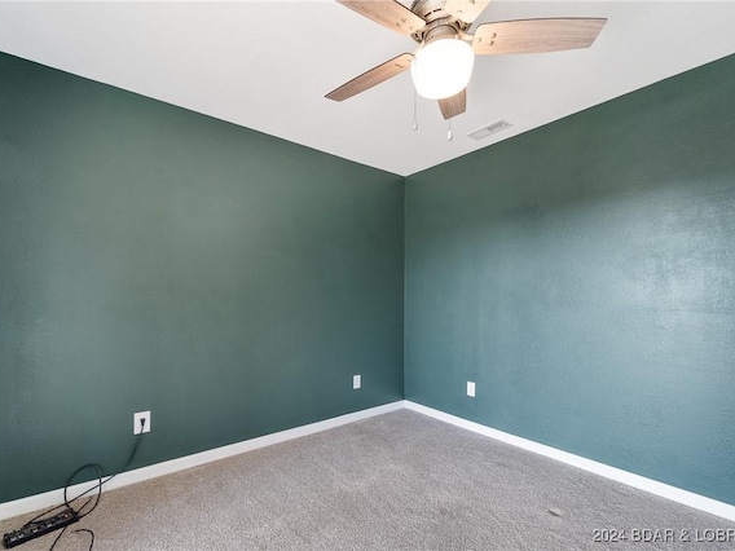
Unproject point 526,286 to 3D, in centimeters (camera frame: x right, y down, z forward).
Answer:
(120, 8, 272)

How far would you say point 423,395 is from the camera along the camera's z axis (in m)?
3.45

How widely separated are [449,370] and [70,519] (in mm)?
2666

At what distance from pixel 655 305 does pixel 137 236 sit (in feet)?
10.3

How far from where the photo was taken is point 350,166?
3.30m

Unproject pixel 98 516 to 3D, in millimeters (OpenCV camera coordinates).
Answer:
(-1373, 1234, 1817)

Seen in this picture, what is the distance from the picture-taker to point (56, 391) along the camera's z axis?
6.34 feet

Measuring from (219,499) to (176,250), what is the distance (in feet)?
4.99

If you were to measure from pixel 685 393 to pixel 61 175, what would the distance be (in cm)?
367

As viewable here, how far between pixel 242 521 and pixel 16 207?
2009 millimetres

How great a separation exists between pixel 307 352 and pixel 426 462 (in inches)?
47.5

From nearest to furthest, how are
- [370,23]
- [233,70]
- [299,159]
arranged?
[370,23], [233,70], [299,159]

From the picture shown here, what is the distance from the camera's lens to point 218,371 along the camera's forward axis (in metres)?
2.48

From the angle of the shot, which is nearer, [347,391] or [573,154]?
[573,154]

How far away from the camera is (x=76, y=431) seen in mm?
1986

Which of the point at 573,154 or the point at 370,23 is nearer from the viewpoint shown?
the point at 370,23

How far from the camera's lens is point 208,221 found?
2.48 metres

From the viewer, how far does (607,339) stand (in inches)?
90.7

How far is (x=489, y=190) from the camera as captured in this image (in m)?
2.99

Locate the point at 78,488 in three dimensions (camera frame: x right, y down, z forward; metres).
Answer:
(-1.61, 1.18, 1.97)

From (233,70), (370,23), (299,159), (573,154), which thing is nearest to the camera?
(370,23)

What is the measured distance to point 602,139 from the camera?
236 cm

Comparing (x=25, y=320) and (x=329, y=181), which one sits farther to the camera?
(x=329, y=181)
